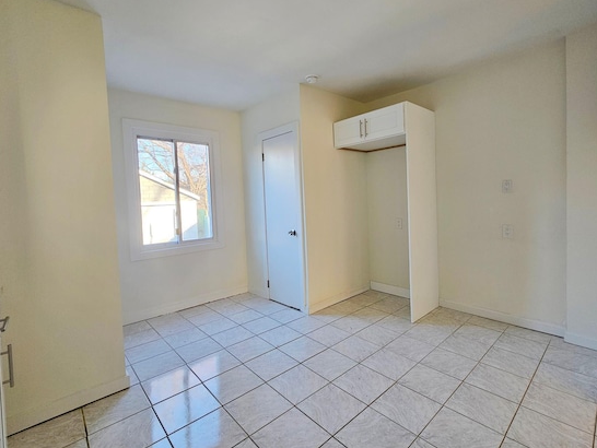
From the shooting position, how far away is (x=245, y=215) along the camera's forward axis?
401cm

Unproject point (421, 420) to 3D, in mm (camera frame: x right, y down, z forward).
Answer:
(699, 1101, 1609)

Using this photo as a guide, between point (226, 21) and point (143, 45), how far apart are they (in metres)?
0.76

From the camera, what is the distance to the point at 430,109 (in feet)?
9.78

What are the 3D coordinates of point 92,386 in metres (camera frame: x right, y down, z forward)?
(-1.31, 1.03, 1.95)

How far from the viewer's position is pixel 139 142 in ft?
10.6

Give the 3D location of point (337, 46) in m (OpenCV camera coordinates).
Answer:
(0.32, -1.44, 2.24)

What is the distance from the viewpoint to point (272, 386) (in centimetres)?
200

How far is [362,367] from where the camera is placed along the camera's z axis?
214 cm

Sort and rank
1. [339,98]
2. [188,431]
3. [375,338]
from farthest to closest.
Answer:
1. [339,98]
2. [375,338]
3. [188,431]

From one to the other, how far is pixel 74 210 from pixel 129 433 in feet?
4.38

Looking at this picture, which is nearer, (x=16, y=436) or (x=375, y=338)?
(x=16, y=436)

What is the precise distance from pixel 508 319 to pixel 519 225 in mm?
899

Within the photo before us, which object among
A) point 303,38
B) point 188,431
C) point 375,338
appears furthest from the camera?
point 375,338

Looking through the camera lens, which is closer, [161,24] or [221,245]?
[161,24]

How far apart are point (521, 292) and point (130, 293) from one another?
3.89 m

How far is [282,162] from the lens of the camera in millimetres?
3292

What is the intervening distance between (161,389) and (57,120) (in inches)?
72.5

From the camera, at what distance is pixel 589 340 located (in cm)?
213

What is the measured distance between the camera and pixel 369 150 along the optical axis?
3.62 m

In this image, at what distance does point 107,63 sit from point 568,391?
4153mm

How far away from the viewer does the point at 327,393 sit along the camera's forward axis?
188cm

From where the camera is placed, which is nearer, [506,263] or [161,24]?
[161,24]
